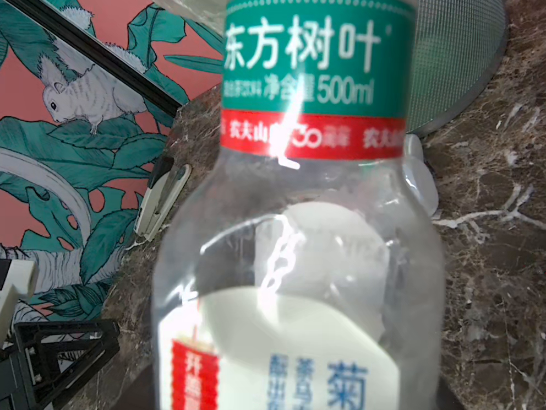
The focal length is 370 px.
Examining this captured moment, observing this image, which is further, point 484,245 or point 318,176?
point 484,245

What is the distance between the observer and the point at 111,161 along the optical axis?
847mm

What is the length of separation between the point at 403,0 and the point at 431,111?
316mm

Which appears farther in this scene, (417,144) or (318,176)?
(417,144)

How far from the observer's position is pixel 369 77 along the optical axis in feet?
0.20

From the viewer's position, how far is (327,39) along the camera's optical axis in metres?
0.06

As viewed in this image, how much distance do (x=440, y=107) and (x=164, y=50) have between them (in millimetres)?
662

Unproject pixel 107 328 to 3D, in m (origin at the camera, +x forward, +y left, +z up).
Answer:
(0.353, 0.150, -0.104)

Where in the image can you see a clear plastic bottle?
(308,183)

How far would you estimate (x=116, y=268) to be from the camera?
0.83 metres

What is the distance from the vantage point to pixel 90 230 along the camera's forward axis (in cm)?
79.9

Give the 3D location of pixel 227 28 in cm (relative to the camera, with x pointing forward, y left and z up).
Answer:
(7.2, 0.9, 3.3)

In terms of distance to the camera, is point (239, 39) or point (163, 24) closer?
point (239, 39)

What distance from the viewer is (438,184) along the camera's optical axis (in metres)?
0.34

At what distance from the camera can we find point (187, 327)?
0.231 ft

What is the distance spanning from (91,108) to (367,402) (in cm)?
90.7

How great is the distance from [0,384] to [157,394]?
315 millimetres

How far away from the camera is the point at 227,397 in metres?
0.07
